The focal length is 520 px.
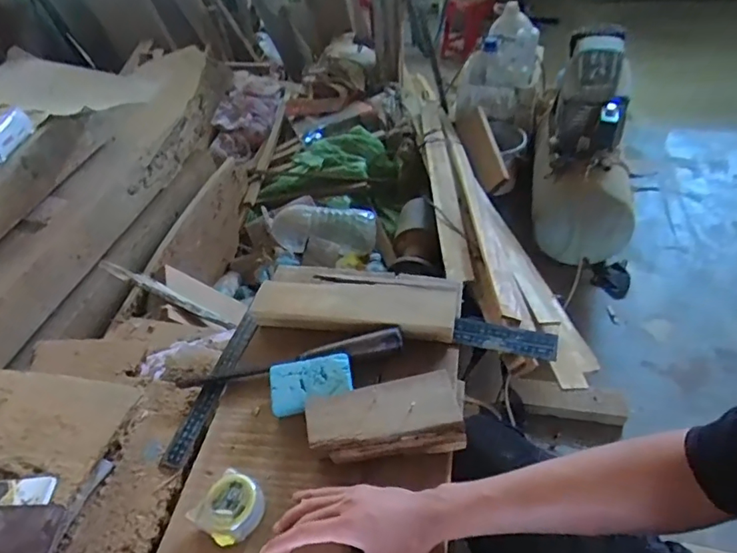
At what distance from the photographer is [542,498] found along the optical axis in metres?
0.48

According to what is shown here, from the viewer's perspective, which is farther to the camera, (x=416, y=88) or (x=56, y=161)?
(x=416, y=88)

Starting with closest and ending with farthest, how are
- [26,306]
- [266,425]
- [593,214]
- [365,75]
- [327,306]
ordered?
[266,425]
[327,306]
[26,306]
[593,214]
[365,75]

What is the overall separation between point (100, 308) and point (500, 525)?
917 mm

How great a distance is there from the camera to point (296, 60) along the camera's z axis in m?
2.65

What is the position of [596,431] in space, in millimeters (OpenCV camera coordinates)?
(568, 385, 1288)

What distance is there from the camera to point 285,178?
1730 millimetres

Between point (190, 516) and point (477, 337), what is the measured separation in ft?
1.36

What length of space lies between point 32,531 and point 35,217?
706 mm

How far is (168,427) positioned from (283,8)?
87.84 inches

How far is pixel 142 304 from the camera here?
3.596ft

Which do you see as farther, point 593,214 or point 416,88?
point 416,88

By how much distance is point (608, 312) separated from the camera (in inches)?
60.95

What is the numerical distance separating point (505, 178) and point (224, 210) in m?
0.91

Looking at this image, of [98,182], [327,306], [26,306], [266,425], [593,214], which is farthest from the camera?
[593,214]

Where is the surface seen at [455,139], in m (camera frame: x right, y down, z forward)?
(0.301, -0.474, 1.792)

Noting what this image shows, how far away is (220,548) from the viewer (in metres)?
0.54

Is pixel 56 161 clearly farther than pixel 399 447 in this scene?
Yes

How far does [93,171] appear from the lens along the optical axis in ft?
3.62

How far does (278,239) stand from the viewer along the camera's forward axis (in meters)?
1.63

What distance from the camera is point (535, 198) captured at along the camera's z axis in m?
1.54

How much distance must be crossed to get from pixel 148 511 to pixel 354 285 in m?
0.38

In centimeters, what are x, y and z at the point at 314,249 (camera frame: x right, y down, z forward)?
(-16.4, -8.2, 156.4)
